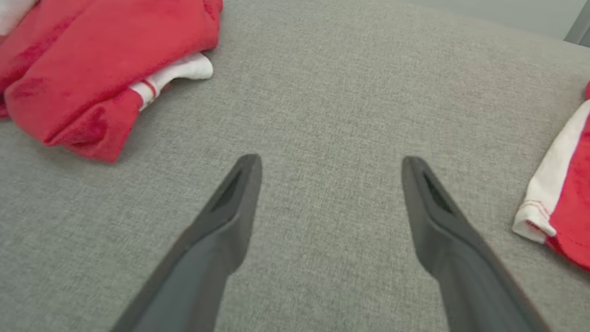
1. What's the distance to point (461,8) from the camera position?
around 65.4 cm
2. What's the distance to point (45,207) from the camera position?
around 17.6 cm
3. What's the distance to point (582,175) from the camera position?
around 18.6 cm
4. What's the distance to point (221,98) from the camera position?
around 23.2 cm
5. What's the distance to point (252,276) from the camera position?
around 16.1 cm
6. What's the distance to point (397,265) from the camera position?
around 16.5 cm
